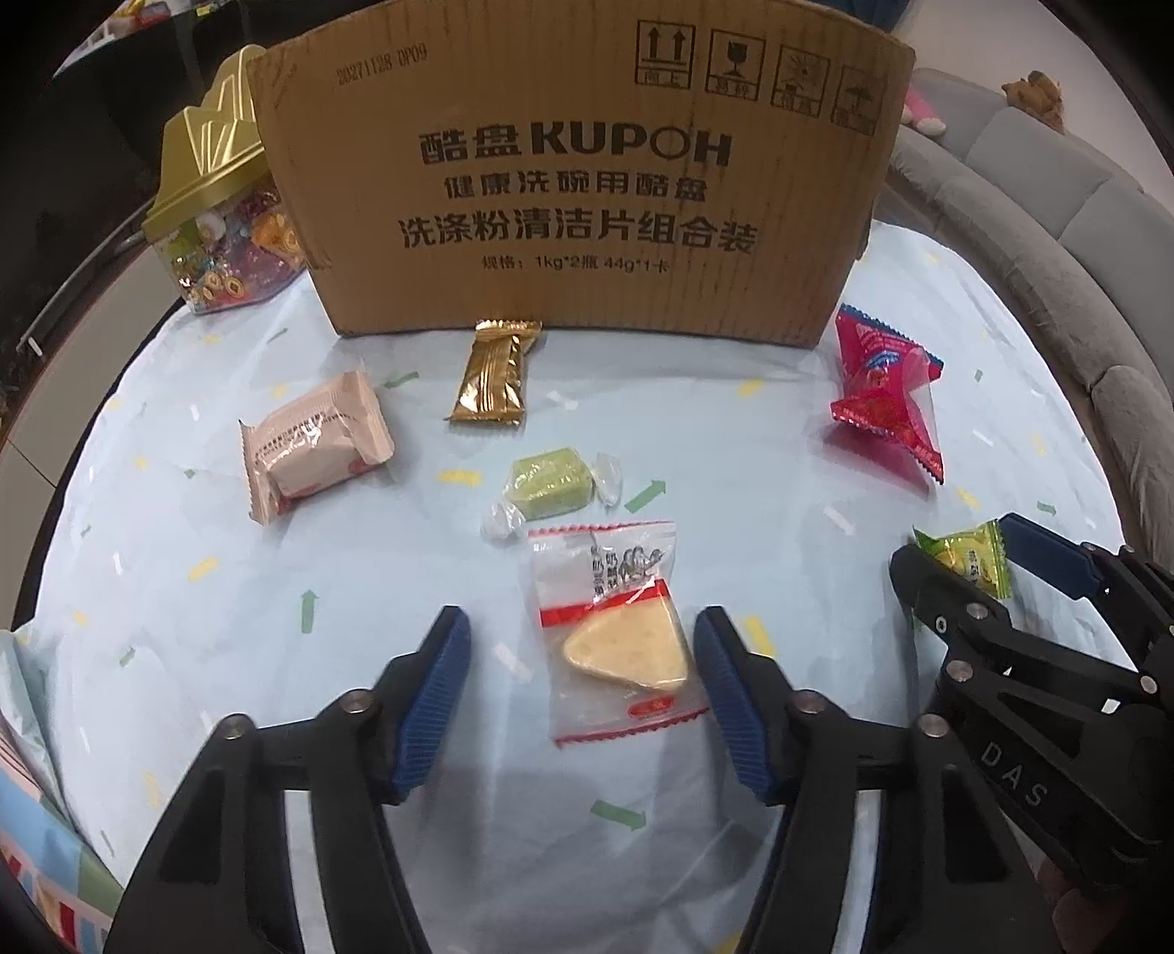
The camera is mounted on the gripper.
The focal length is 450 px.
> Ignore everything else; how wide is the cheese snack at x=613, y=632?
Roughly 0.038 m.
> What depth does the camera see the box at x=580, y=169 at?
Maybe 0.123 m.
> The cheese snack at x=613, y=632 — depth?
I'd say 0.117 m.
